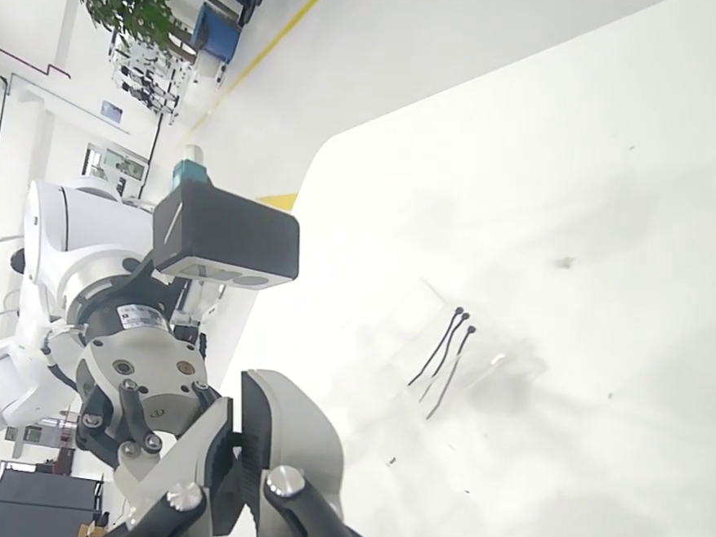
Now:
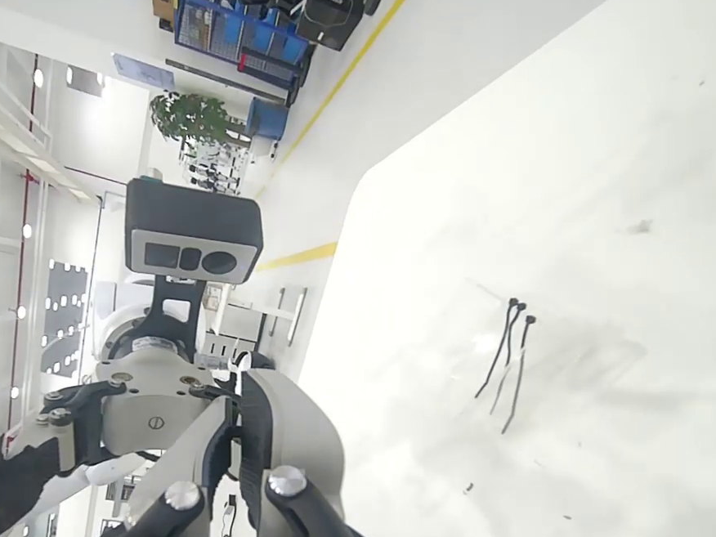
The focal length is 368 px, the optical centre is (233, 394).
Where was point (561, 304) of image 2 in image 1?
[492, 315]
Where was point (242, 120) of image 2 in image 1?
[187, 26]
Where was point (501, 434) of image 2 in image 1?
[425, 419]
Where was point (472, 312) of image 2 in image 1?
[416, 307]
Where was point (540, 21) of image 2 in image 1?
[495, 12]
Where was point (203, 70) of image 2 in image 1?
out of view
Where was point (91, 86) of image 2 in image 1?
out of view
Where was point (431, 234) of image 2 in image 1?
[388, 222]
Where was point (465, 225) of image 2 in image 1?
[421, 221]
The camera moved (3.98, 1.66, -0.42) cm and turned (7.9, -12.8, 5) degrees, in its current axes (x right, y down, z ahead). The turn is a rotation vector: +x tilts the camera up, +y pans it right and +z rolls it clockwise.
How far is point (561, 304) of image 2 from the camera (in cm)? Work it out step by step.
In image 1: (492, 315)
Lens distortion: small
Without the rotation = (492, 315) rotated by (-7.9, 12.8, -5) degrees = (622, 326)
Parallax in x = 622 - 561 = 61 px
Pixels from centre = 622 - 233 = 389 px
Depth = (focal length × move right - pixels from centre × move ahead) / parallax = (368 × 3.98 - 389 × (-0.42)) / 61 = (1464.64 - (-163.38)) / 61 = 1628.02 / 61 = 26.7 cm
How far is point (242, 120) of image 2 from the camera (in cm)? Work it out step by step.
In image 1: (187, 26)
Lens distortion: small
Without the rotation = (187, 26) rotated by (-7.9, 12.8, -5) degrees = (244, 120)
Parallax in x = 244 - 242 = 2 px, too small to triangulate
Depth by eye ≈ 560.6 cm
